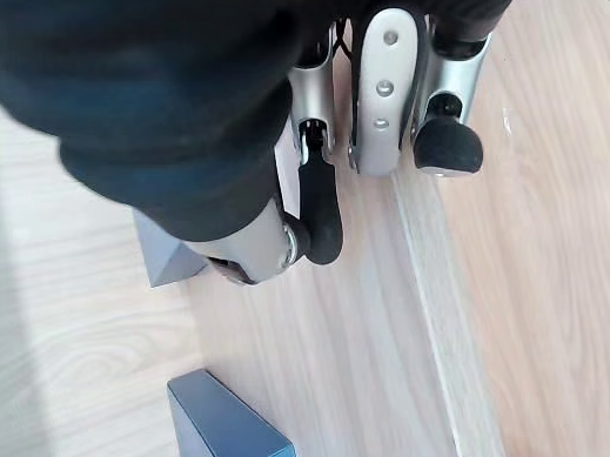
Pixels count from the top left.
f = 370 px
Which is nearer to the camera, would you say: the spot at <400, 293> or the spot at <234, 1>? Answer: The spot at <234, 1> is in front.
What distance is the spot at <189, 9> from the camera at? Give it in millimeters. No need to be exact. Answer: Roughly 45 mm.
How much distance separates the camera from the spot at <375, 76>? Give it in millimeters. No need to be exact. Answer: The depth is 93 mm.
Need the closer of the spot at <424, 280> and the spot at <22, 371> to the camera. Answer: That would be the spot at <424, 280>.
Could you tell me how far apart the spot at <22, 371> and the spot at <424, 280> really are? Give it in millimeters. No need to be exact. Answer: I get 357 mm.
Range to the spot at <319, 197>? Give it in millimeters. No need to be exact. Answer: That's 128 mm.
